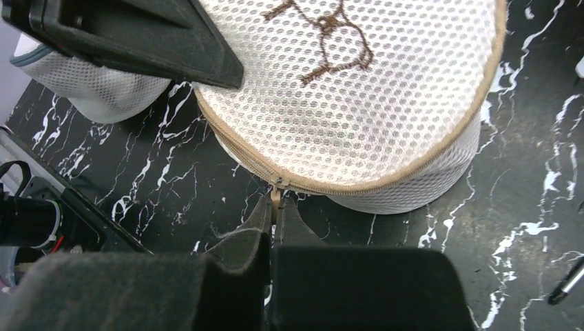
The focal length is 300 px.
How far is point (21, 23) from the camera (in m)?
0.119
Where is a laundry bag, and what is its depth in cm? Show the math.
Pixel: (347, 121)
Edges: (200, 106), (479, 106)
Size in pixels = 479 - 200 = 279 px
True size ≈ 13.1 cm
Depth = focal length · true size / size in pixels = 300 · 13.1 / 279 = 14.1 cm
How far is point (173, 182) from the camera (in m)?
0.358
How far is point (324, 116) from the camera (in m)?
0.142
